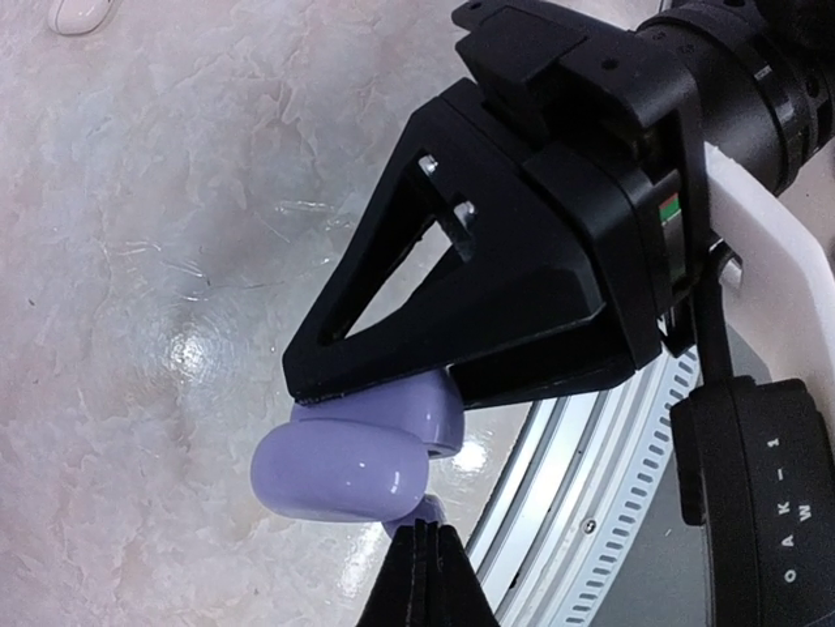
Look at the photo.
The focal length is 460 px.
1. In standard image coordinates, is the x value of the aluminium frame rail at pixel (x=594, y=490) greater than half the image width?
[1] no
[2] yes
2
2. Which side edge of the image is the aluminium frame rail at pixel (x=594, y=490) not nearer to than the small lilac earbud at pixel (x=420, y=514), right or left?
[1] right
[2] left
2
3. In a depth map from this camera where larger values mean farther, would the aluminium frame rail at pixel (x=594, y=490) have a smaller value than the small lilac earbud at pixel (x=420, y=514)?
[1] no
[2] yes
1
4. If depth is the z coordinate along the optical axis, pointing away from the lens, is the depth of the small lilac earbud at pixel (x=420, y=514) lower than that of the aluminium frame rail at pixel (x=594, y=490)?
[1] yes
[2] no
1
